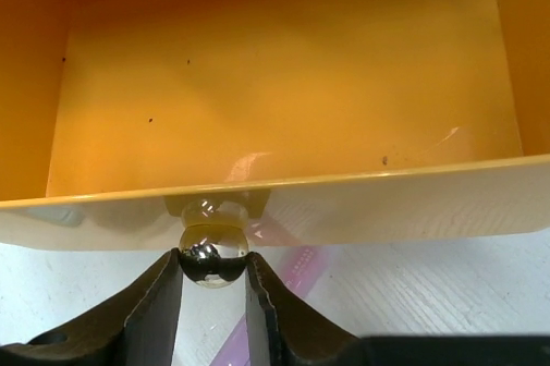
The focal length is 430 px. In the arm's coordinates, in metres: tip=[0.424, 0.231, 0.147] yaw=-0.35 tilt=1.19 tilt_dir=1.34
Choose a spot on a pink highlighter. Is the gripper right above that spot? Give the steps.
Pink highlighter: pixel (304, 264)
Going straight down, the gripper lands at: (213, 263)
Offset right in the image ≈ 0.018 m
Offset up in the image ≈ 0.017 m
Image right, in the arm's axes = (cos(yaw), sin(yaw)) = (cos(-0.35), sin(-0.35)) = (0.939, -0.343)
Image up, in the arm's axes = (-sin(yaw), cos(yaw)) = (0.343, 0.939)
Move = offset right * image right + offset up * image up = 0.018 * (0.939, -0.343) + 0.017 * (0.343, 0.939) = (0.023, 0.010) m
Target = tip + move = (0.424, 0.231) + (0.023, 0.010) = (0.447, 0.241) m
Length of the move = sqrt(0.023^2 + 0.010^2) = 0.025 m
Lined up (within 0.02 m)? 0.025 >= 0.02, so no
